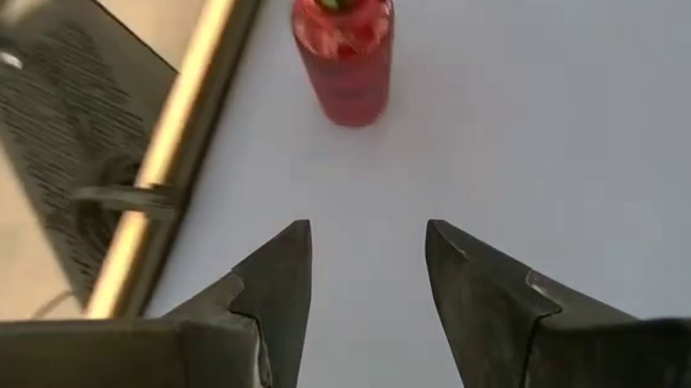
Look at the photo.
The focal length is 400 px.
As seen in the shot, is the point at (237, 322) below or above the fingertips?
below

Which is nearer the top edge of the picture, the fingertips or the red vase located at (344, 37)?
the red vase located at (344, 37)

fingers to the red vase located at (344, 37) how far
4.4 inches

